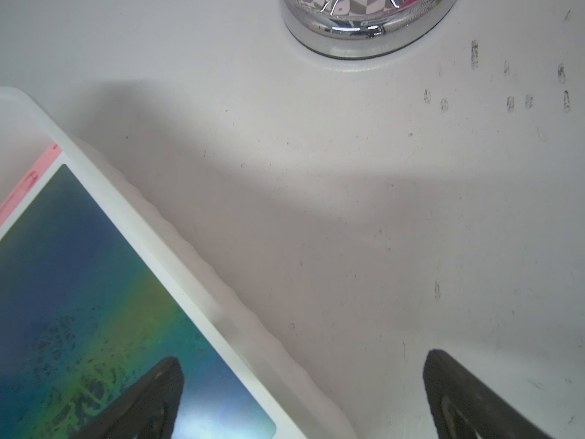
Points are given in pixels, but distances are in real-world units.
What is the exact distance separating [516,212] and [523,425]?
0.494 feet

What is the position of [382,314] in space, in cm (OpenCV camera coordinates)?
(5.8, 5.7, 16.3)

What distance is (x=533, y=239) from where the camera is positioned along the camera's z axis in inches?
6.44

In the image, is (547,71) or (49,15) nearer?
(547,71)

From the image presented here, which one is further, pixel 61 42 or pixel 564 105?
pixel 61 42

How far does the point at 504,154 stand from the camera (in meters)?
0.17

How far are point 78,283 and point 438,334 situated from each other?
9.04 inches

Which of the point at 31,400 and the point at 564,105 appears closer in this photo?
the point at 31,400

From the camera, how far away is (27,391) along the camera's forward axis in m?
0.14

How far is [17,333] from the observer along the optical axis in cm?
14.7

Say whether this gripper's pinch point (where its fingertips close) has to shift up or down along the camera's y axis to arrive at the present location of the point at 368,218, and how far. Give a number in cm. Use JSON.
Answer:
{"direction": "up", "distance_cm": 5.2}

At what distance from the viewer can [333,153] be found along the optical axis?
0.19 m

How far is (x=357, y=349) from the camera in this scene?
161mm

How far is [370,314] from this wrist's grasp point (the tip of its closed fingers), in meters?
0.09

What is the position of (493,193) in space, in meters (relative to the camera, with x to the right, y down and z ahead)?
(0.130, -0.016, 0.171)

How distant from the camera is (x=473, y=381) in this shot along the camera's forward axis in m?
0.07

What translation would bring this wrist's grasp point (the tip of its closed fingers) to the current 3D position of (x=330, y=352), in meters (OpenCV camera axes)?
(0.031, 0.029, 0.068)

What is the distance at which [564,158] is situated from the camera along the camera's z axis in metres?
0.17

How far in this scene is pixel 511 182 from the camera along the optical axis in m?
0.17

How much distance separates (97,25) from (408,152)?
35.9 cm

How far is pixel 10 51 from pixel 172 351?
1.358 ft

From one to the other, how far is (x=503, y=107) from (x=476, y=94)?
1.9 centimetres

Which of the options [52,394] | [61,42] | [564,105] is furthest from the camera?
[61,42]

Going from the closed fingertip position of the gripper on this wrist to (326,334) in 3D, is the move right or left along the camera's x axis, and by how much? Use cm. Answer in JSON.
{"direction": "right", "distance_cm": 2.8}

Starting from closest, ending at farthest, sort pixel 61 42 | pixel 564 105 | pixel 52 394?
pixel 52 394 → pixel 564 105 → pixel 61 42

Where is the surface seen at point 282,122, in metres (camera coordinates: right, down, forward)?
(-0.009, -0.074, 0.204)

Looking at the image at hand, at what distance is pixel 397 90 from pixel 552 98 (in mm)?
96
